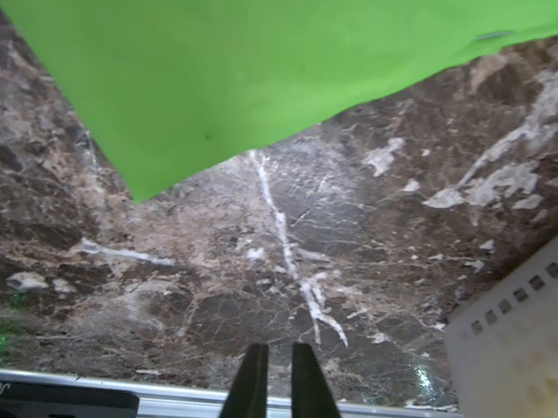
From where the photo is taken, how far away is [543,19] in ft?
0.297

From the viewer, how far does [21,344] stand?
7.15 inches

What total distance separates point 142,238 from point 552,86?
19.0 cm

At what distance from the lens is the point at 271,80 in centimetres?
9.3

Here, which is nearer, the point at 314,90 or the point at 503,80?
the point at 314,90

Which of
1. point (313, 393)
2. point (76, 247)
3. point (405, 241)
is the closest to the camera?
point (313, 393)

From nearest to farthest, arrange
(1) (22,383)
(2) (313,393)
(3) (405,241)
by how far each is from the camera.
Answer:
(2) (313,393), (3) (405,241), (1) (22,383)

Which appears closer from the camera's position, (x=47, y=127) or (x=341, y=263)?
(x=47, y=127)

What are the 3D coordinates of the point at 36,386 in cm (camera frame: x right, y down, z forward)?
(-15.1, 10.3, 20.3)

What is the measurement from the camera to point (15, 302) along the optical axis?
0.161m

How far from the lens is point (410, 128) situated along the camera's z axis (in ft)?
0.427

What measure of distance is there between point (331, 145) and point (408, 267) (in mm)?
97

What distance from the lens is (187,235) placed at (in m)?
0.150

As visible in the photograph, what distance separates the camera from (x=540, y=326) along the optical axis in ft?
0.540

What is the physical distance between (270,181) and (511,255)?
16.4 centimetres

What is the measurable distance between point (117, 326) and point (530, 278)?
0.771 ft

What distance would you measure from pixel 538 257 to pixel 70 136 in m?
0.240

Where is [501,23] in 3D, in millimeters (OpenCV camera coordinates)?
(68, -53, 90)

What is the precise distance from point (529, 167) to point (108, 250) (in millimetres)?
208

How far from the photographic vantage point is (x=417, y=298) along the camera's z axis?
20.7 cm

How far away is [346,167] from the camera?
138 millimetres

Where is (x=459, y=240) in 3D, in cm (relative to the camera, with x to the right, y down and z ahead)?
(10.3, 1.6, 17.8)

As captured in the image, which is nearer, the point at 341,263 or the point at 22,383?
the point at 341,263
